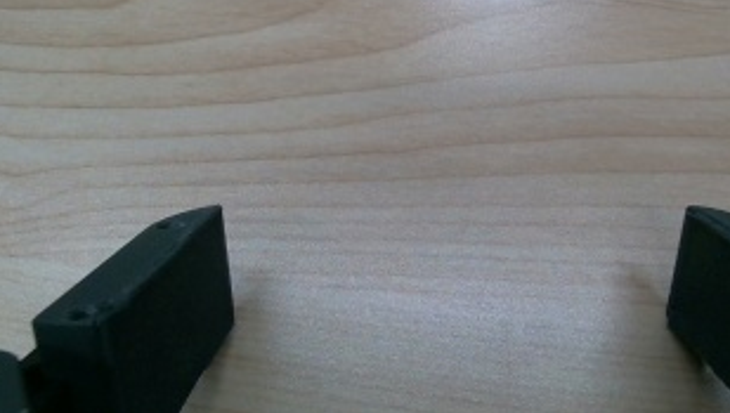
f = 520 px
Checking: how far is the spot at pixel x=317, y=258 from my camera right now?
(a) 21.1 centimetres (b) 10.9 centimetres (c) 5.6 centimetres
b
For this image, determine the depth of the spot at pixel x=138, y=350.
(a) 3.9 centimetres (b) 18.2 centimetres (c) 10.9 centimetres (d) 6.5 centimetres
d
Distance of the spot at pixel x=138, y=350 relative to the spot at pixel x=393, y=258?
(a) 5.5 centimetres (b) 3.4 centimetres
a
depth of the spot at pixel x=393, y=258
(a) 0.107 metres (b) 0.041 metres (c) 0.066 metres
a
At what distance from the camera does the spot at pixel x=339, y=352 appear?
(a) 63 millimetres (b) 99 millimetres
b
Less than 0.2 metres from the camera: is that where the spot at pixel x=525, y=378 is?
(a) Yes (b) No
a
